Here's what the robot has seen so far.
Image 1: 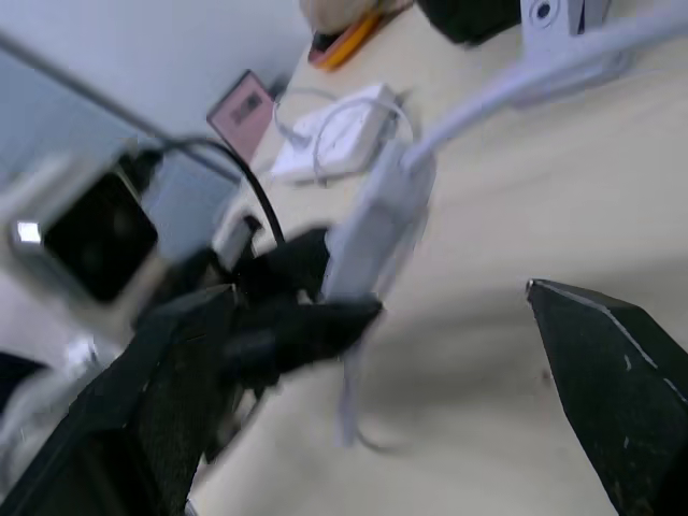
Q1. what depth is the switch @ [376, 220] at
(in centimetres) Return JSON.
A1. {"answer_cm": 12.1}

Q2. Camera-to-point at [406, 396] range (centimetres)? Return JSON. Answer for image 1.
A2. {"answer_cm": 22.8}

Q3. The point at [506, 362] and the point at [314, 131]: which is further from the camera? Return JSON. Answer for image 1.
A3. {"answer": "point at [314, 131]"}

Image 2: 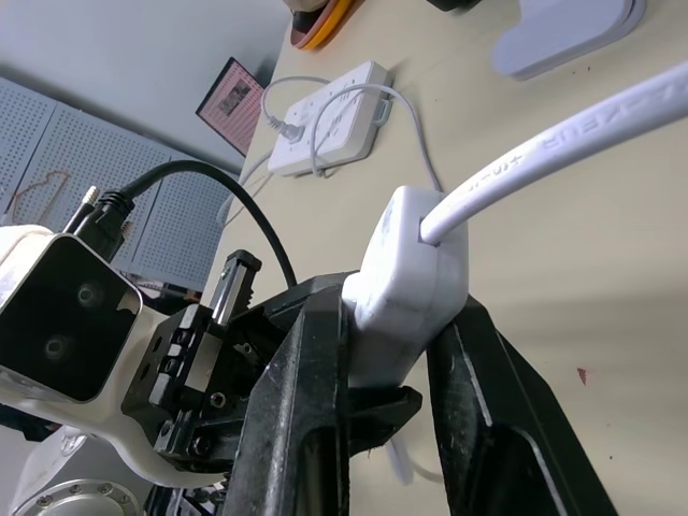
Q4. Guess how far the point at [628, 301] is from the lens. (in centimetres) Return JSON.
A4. {"answer_cm": 16.2}

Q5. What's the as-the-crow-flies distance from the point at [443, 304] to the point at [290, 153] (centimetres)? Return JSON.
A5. {"answer_cm": 46.2}

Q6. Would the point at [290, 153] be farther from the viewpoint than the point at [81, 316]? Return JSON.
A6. {"answer": true}

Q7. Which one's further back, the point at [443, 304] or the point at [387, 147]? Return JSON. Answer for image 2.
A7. {"answer": "point at [387, 147]"}

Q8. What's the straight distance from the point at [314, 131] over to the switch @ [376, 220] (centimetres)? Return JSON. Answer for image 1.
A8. {"answer_cm": 41.6}

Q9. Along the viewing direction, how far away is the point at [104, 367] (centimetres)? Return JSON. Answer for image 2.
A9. {"answer_cm": 13.9}

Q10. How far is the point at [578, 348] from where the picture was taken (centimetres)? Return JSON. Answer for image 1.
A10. {"answer_cm": 8.0}

